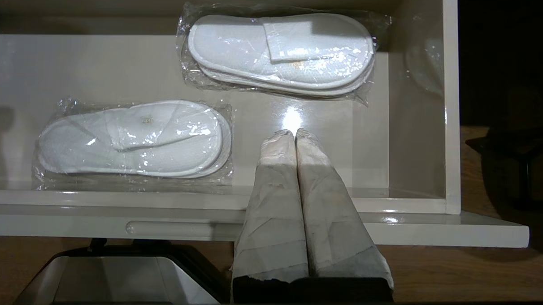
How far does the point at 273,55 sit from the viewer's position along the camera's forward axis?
40.0cm

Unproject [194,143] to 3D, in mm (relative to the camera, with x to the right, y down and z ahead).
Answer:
(-107, -12, 398)

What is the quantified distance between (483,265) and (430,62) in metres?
0.734

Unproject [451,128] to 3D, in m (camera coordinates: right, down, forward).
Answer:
(0.183, -0.024, 0.292)

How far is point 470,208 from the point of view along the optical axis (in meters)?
0.795

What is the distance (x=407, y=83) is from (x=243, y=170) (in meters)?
0.253

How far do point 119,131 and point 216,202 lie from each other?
217 millimetres

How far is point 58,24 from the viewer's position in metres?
0.446

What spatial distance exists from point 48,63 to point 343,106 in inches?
18.15

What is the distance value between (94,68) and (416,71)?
0.460 metres

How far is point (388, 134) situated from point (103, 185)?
1.362 feet

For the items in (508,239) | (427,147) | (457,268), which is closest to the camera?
(508,239)

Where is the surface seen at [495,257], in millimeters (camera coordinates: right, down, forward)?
(613, 287, 780)

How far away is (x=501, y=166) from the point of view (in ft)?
2.627

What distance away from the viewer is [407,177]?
1.218ft

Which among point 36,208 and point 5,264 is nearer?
point 36,208

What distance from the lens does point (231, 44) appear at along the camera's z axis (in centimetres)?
40.9

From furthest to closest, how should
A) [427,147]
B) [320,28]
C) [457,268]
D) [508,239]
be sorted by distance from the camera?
[457,268]
[320,28]
[427,147]
[508,239]

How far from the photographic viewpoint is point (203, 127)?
400 mm

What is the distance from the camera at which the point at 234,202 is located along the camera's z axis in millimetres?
275

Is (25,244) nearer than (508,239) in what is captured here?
No

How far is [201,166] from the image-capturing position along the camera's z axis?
39.9 centimetres
